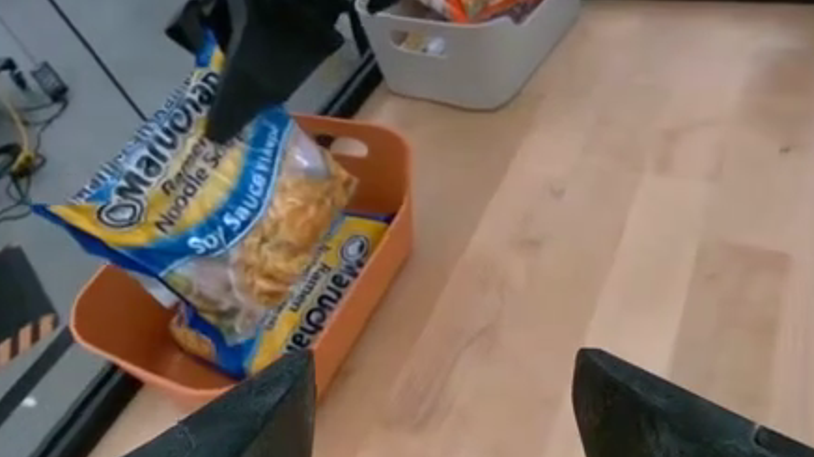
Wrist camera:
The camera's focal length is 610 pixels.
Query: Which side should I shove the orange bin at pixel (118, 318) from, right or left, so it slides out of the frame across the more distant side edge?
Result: left
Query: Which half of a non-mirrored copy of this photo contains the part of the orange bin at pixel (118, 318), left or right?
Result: left
